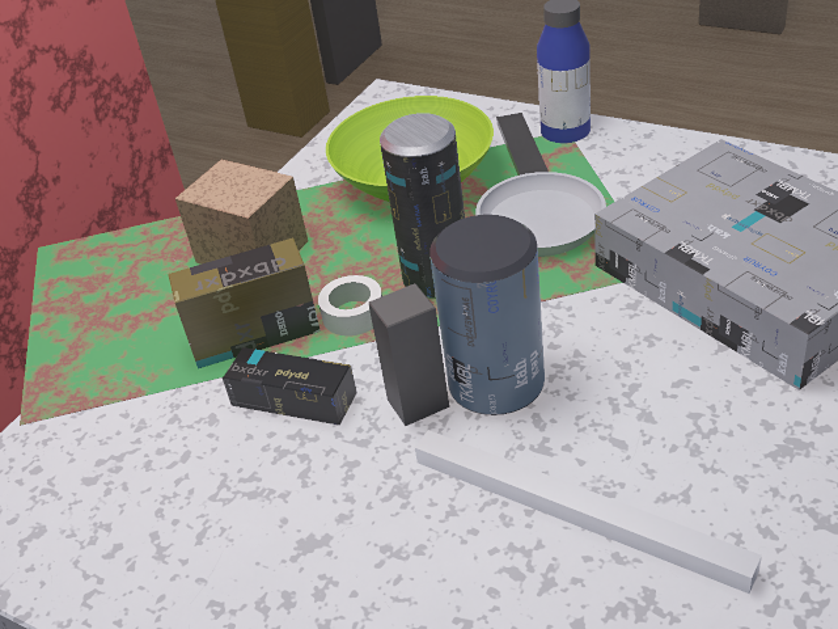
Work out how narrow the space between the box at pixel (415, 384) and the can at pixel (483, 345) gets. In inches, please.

Approximately 0.2 in

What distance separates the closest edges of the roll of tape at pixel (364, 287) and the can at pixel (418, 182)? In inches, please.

Approximately 0.8 in

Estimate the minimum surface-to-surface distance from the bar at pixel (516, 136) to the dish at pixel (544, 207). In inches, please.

Approximately 0.4 in

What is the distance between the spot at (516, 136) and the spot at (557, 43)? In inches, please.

Approximately 3.8 in

